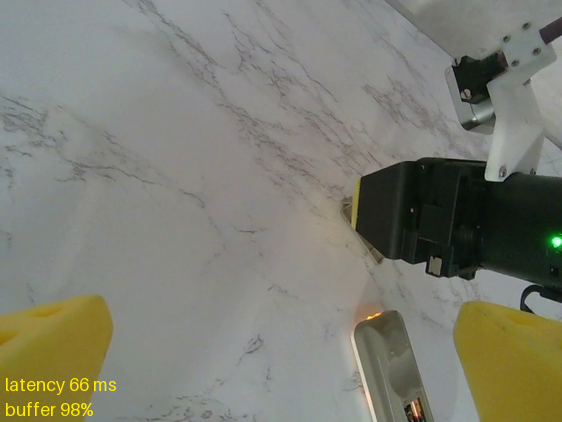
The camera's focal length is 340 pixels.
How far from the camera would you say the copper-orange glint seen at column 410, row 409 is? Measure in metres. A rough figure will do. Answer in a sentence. From where the picture was taken, the copper-orange glint seen at column 410, row 409 is about 0.23 meters away.
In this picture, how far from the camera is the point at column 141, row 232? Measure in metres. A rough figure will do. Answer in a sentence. The photo places the point at column 141, row 232 at a depth of 0.19 meters.
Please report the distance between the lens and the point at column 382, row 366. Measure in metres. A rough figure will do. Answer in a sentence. Along the camera's viewing axis, the point at column 382, row 366 is 0.23 meters out.
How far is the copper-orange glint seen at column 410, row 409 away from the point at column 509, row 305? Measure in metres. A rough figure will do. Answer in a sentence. The distance from the copper-orange glint seen at column 410, row 409 to the point at column 509, row 305 is 0.23 meters.
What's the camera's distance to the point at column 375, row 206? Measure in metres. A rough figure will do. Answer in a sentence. The distance from the camera to the point at column 375, row 206 is 0.22 meters.
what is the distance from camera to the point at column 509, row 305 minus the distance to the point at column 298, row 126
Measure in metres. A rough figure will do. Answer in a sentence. The additional distance from the camera to the point at column 509, row 305, beyond the point at column 298, row 126, is 0.10 meters.
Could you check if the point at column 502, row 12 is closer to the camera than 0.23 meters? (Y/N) N
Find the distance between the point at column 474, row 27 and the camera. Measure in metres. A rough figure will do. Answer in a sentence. Along the camera's viewing axis, the point at column 474, row 27 is 0.49 meters out.
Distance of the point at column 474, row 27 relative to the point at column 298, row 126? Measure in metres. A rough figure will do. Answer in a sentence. From the point at column 298, row 126 to the point at column 474, row 27 it is 0.39 meters.
